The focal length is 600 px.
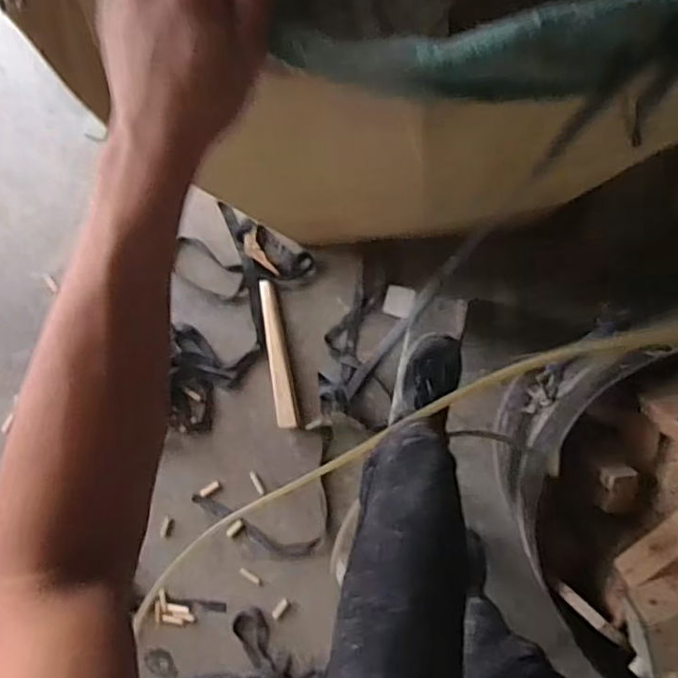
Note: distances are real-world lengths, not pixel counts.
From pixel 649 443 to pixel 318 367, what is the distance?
2.212 ft

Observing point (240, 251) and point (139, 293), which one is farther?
point (240, 251)

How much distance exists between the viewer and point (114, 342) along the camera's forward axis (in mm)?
299

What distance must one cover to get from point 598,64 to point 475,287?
38.86 inches

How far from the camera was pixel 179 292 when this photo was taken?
4.483ft

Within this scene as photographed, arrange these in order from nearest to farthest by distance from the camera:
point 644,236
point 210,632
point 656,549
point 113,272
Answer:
1. point 113,272
2. point 656,549
3. point 644,236
4. point 210,632

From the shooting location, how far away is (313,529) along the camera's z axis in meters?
1.40

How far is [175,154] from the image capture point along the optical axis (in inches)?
11.96

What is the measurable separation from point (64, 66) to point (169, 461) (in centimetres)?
112.5

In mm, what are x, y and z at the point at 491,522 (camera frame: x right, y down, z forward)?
(343, 409, 1346)

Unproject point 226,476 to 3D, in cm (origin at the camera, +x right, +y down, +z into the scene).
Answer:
(-25.9, 31.9, 141.7)

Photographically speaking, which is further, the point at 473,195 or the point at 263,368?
the point at 263,368

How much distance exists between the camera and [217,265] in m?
1.33

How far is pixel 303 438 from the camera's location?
1.35m

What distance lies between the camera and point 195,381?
4.476 ft

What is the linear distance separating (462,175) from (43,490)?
0.77 metres

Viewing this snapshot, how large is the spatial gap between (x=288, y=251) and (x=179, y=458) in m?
0.55

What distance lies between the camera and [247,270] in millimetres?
1313

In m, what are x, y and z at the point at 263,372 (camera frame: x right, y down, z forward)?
(-0.167, 0.074, 1.353)

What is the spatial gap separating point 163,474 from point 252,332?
0.41 m

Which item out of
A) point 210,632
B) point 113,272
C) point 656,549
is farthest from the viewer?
point 210,632

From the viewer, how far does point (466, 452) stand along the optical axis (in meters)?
1.36

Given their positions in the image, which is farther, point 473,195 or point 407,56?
point 473,195
